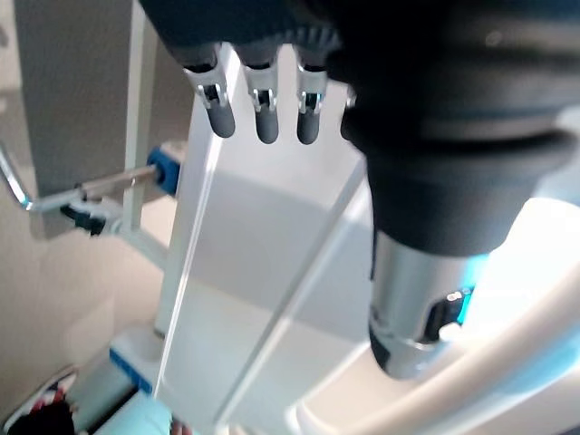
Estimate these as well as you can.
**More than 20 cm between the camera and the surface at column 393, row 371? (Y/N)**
N

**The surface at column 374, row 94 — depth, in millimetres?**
56

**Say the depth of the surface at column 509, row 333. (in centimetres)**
18.8

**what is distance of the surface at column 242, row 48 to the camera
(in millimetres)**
123

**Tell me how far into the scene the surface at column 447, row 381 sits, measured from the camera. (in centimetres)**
22.0

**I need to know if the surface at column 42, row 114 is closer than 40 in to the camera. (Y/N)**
Y

